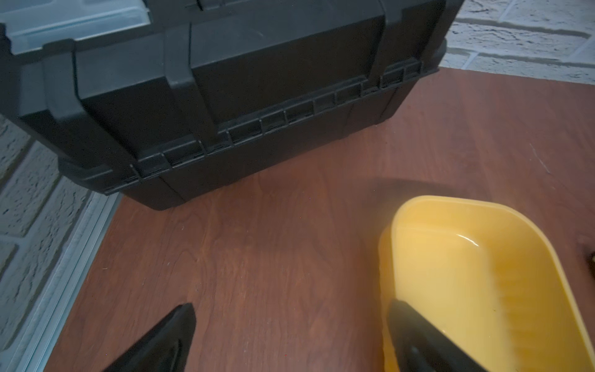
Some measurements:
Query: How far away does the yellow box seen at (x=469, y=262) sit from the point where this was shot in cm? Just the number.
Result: 26.6
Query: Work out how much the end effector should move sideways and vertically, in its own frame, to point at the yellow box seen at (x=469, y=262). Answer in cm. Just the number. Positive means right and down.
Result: (+22.7, +10.7)
